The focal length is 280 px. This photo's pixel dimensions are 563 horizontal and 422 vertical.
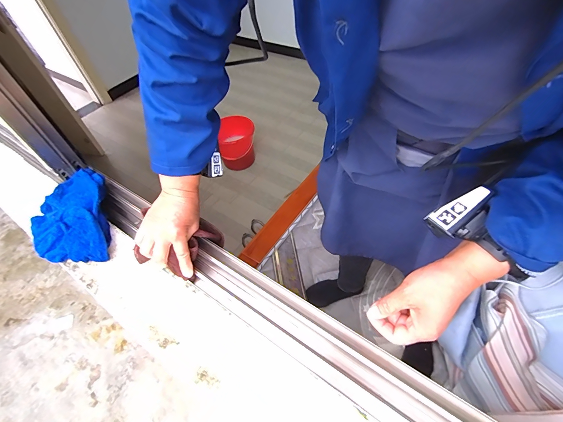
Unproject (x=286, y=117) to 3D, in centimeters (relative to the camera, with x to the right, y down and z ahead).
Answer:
(3.5, -72.6, 224.0)

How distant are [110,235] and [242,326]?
305 millimetres

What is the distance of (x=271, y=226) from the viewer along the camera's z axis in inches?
44.21

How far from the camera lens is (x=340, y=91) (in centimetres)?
24.5

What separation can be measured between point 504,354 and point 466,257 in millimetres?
470

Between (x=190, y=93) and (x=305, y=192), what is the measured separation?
0.894 metres

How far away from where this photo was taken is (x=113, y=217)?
54.9 centimetres

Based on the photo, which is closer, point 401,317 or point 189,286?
point 401,317

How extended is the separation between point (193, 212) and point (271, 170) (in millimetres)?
1674

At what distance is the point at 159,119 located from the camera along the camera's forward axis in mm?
360

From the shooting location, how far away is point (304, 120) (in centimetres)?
228.7

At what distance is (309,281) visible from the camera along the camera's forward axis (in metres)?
0.996

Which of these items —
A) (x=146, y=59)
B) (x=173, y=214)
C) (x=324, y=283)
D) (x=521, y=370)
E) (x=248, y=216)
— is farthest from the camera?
(x=248, y=216)

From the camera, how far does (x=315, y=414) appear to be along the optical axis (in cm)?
32.3

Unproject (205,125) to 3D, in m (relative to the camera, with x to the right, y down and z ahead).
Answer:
(-0.098, -0.110, 0.372)

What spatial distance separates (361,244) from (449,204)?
329mm

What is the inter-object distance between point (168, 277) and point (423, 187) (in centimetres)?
42.1

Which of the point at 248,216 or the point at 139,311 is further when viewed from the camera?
the point at 248,216

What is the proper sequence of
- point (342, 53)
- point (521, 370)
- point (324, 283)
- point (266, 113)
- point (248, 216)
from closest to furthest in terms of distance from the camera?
point (342, 53) < point (521, 370) < point (324, 283) < point (248, 216) < point (266, 113)

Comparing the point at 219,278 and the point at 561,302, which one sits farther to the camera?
the point at 561,302

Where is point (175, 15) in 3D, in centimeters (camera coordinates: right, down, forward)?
(-9.6, -17.6, 26.3)

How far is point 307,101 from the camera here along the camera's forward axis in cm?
233.8

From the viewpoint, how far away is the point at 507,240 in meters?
0.260
